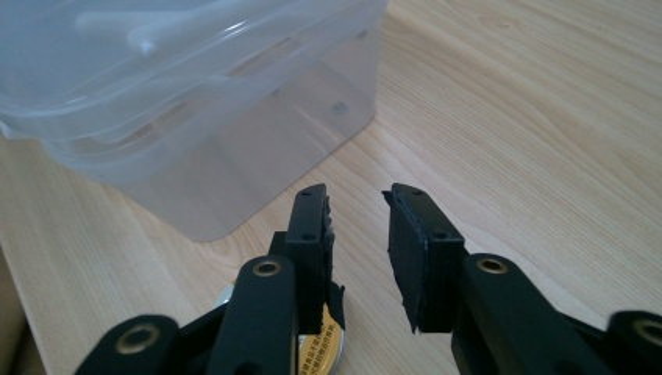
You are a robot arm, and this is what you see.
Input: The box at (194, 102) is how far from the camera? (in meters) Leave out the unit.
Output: 0.139
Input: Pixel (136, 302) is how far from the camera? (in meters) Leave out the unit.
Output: 0.207
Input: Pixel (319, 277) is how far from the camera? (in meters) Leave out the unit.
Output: 0.077
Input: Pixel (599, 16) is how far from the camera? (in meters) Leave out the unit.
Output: 0.295
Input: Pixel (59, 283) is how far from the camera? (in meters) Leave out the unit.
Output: 0.218
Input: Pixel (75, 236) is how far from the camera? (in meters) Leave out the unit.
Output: 0.234
